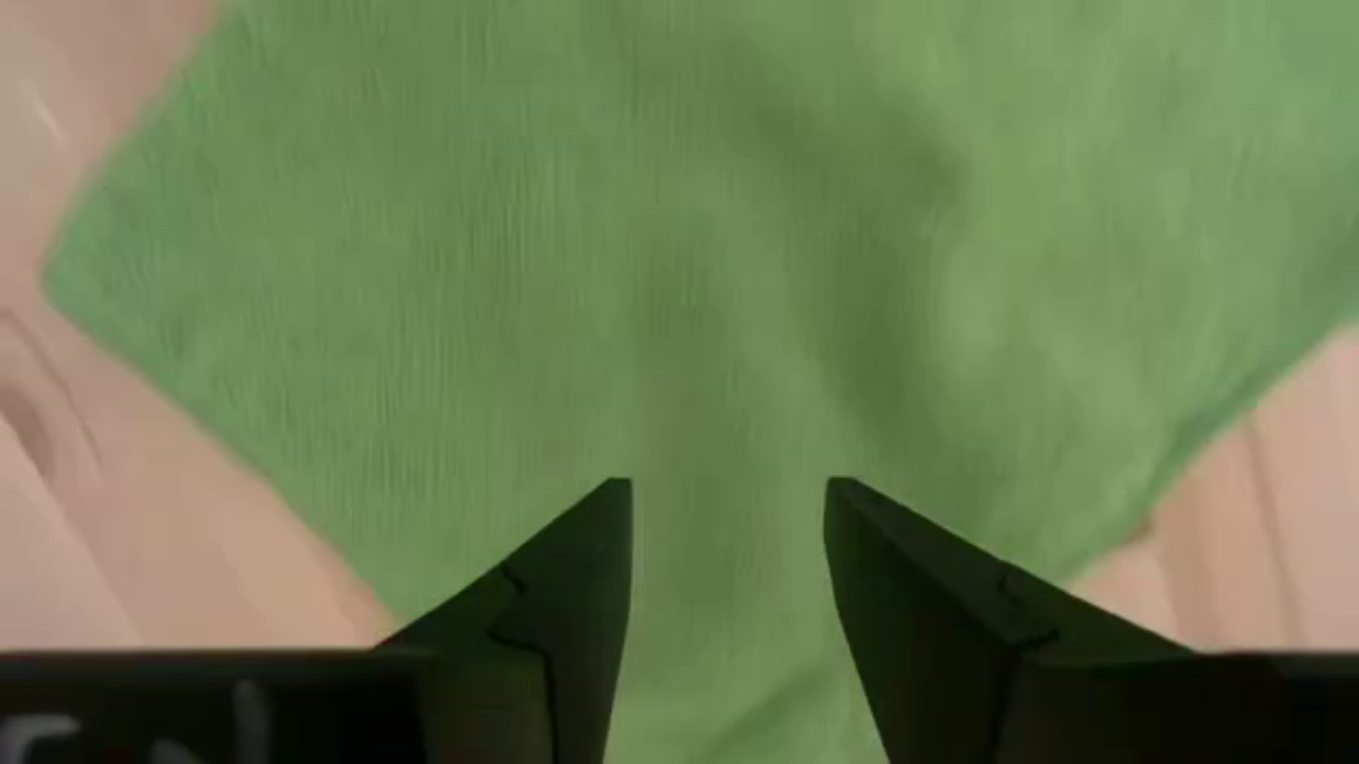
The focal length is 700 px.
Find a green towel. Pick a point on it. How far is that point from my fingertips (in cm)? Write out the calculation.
Where the fingertips would meet: pixel (748, 503), depth ≈ 10.9 cm
Green towel: pixel (701, 253), depth ≈ 13.8 cm
Ahead = object depth − fingertip depth = 13.8 − 10.9 = 2.9 cm
Right of the fingertips ≈ -0.6 cm
Down from the fingertips ≈ -4.5 cm
Distance = √(ahead² + right² + down²) = √(2.9² + (-0.6)² + (-4.5)²) = 5.4 cm
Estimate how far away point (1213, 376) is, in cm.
14.8
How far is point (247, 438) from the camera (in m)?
0.148
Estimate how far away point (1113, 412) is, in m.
0.147
